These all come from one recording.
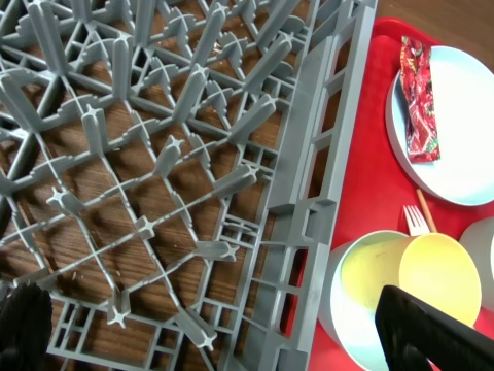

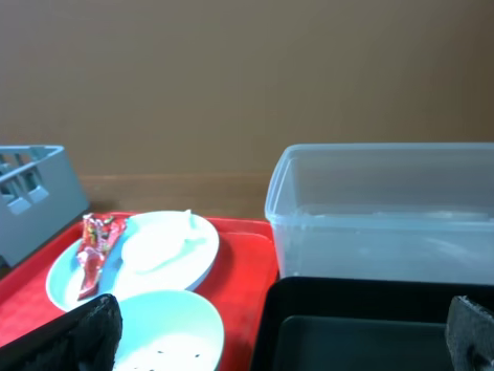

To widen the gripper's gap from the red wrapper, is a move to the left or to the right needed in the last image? right
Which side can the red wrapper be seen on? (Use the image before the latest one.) right
